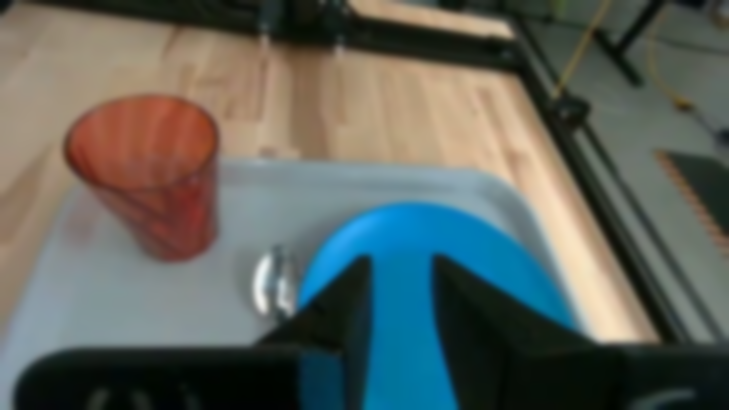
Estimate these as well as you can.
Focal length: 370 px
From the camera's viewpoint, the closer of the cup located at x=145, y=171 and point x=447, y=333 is point x=447, y=333.
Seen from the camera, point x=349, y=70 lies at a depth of fifty-three centimetres.
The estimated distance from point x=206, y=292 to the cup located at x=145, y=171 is eleven centimetres.
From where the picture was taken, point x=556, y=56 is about two hundred fifty-four centimetres away.
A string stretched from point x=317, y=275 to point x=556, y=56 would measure two hundred eighty-one centimetres.
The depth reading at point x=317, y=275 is thirty-one centimetres.
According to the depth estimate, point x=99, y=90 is forty centimetres from the camera.
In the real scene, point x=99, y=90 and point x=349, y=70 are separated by thirty centimetres, point to point.
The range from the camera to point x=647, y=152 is two hundred eight centimetres.
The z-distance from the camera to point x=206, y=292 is thirty centimetres.
